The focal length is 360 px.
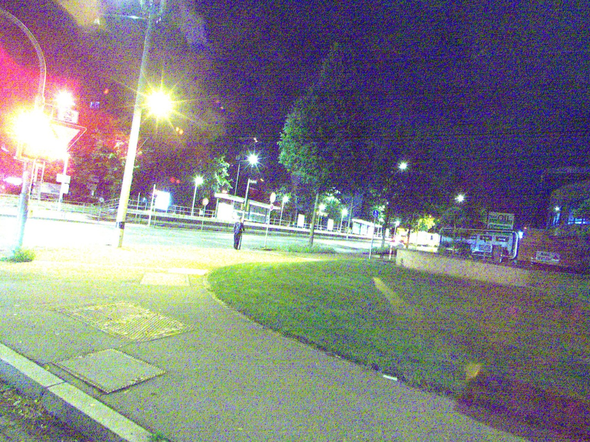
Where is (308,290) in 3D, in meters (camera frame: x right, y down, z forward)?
(0.24, 1.23, 6.63)

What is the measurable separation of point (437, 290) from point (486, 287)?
97 centimetres

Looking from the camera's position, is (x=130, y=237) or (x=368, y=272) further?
(x=130, y=237)

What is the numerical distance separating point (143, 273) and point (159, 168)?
221 ft

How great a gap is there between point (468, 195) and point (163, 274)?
5833 centimetres

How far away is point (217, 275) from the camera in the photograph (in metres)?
8.71

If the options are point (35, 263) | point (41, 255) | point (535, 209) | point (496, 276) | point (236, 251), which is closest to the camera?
point (496, 276)

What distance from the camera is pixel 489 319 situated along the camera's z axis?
17.1ft

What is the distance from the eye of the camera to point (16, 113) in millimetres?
43388

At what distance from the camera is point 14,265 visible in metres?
8.01

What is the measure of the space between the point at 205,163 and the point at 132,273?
49.9m

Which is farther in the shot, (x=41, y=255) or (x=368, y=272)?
(x=41, y=255)

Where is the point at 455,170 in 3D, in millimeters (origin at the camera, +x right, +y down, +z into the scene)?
(27172, -8187, 61140)

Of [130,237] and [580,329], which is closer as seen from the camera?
[580,329]

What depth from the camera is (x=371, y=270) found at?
776cm

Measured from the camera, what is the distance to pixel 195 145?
55443 millimetres

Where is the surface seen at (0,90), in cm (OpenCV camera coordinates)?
(-3474, -1479, 4426)

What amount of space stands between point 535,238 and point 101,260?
62.3m

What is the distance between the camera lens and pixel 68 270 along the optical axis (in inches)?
307

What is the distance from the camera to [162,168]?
71.7 metres

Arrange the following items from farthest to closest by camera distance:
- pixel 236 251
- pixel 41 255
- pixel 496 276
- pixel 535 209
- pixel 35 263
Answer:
pixel 535 209, pixel 236 251, pixel 41 255, pixel 35 263, pixel 496 276

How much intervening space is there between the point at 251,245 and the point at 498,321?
70.2 feet

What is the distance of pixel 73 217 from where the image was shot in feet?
90.2
